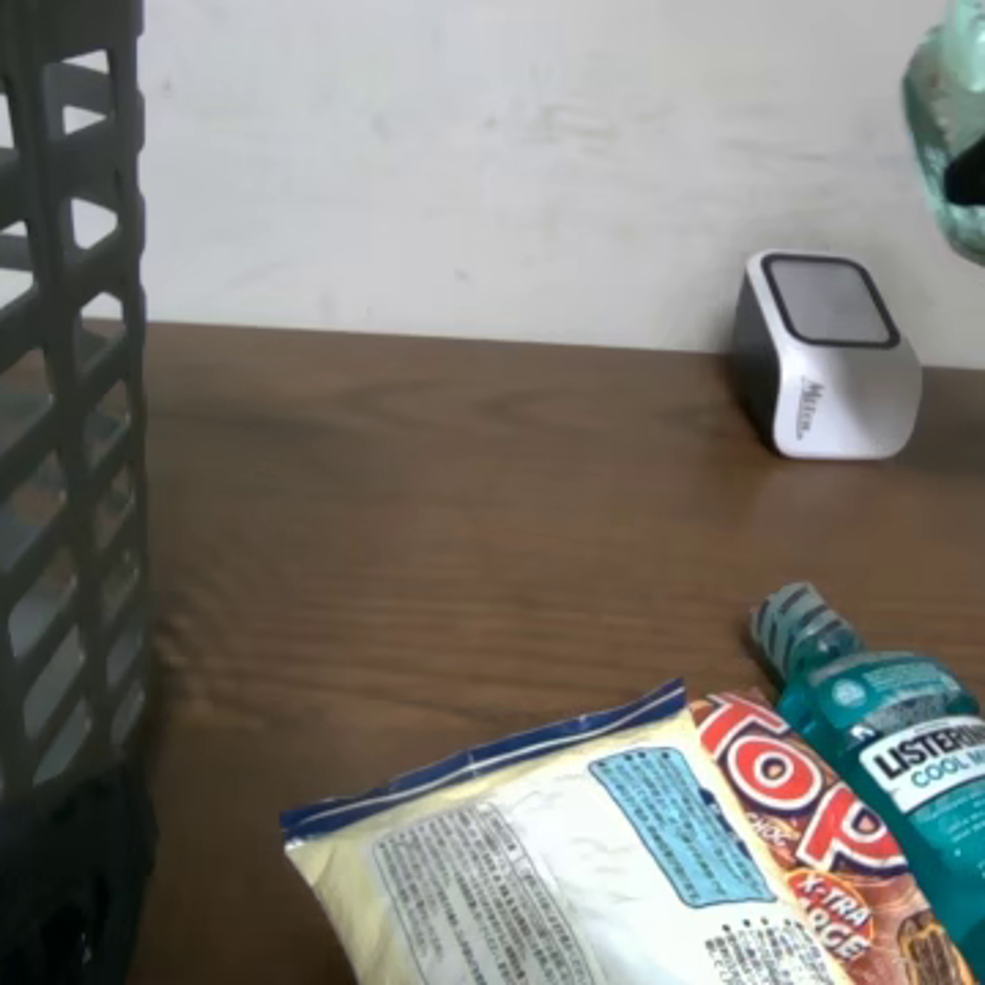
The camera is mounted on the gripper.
Hey, is the mouthwash bottle within 30 cm of your fingertips right now? (yes/no)
yes
Suppose you drive the end effector forward by 94 cm. Would you still come up short of the scanner? (yes/no)
no
gripper to the scanner: go left or go right?
Right, no doubt.
